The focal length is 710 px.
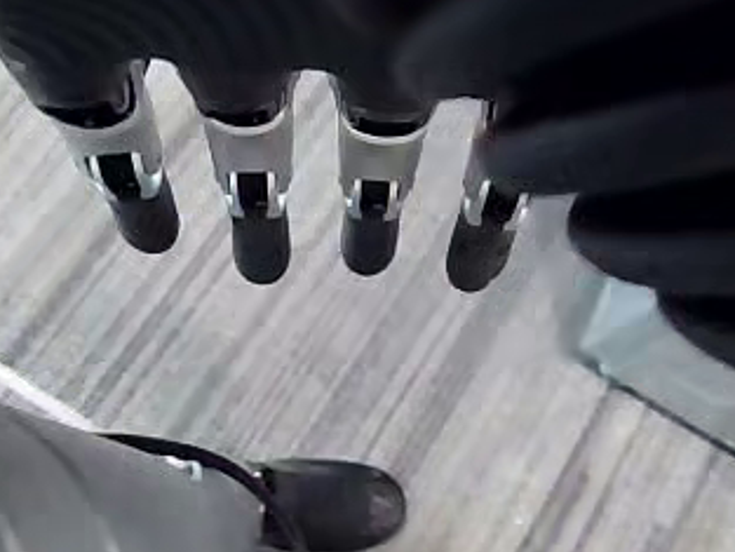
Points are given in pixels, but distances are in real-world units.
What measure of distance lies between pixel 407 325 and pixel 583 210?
0.500 m

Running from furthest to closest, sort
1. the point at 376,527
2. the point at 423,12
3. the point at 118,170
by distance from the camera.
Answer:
1. the point at 376,527
2. the point at 118,170
3. the point at 423,12

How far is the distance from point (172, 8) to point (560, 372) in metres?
0.538

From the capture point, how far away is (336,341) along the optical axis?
56.3 centimetres

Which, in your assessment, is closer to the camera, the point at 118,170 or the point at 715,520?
the point at 118,170

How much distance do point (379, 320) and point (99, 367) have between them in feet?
0.706

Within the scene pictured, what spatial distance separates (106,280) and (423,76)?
542 mm

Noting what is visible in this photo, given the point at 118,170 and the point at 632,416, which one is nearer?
the point at 118,170

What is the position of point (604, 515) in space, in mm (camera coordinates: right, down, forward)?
(187, 188, 534)

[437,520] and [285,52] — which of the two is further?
[437,520]

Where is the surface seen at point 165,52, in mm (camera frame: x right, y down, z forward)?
(-21, -23, 79)

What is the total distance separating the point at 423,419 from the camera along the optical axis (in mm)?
548

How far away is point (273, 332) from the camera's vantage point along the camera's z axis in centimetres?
56.1

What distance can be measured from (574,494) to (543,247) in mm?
207

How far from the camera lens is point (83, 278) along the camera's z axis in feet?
1.850

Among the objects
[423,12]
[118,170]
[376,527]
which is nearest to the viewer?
[423,12]

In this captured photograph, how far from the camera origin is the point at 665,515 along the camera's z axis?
537mm

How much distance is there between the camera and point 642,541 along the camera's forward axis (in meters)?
0.529

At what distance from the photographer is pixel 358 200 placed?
201 mm

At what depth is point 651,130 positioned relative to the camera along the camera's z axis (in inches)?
2.20

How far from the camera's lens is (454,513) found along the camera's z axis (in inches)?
20.71

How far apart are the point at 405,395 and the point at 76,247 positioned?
0.921 ft

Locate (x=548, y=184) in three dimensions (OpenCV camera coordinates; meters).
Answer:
(0.017, -0.008, 0.067)
